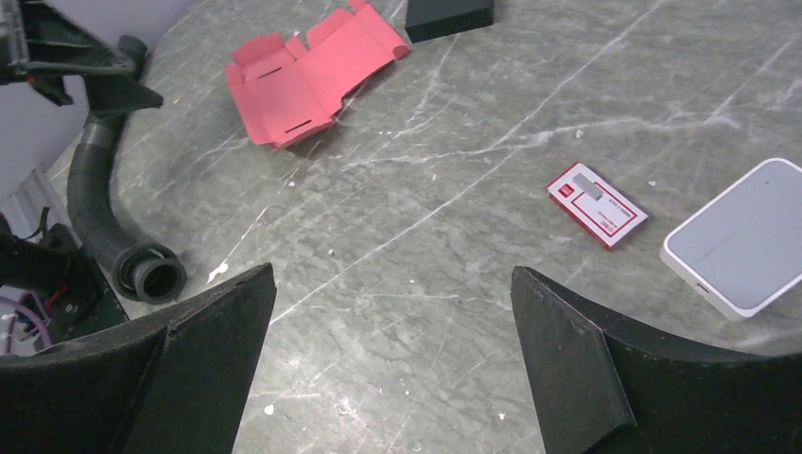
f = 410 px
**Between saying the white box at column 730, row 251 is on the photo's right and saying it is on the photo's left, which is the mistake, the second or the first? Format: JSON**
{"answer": "the second"}

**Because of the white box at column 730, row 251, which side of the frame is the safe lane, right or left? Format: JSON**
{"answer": "left"}

